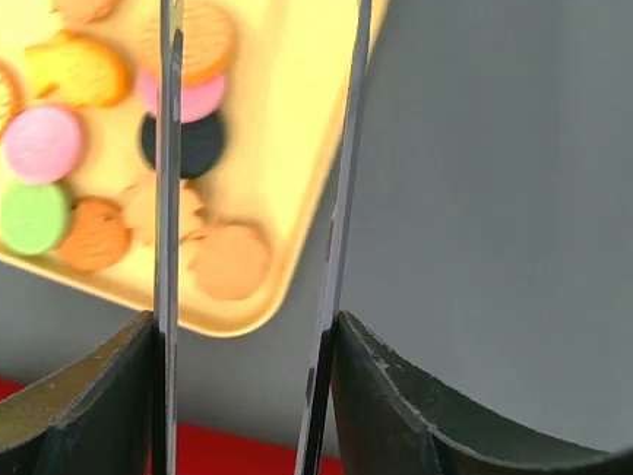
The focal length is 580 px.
<question>Suppose the pale orange cookie at pixel x=208, y=27 got nudged directly away from the pink cookie at pixel x=43, y=143. Would it move to the right or left in the image? Format: JSON</question>
<answer>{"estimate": "right"}</answer>
<question>Is it wrong to say the pink cookie at pixel x=43, y=143 isn't to the left of the pale orange cookie at pixel x=208, y=27? Format: JSON</question>
<answer>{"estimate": "yes"}</answer>
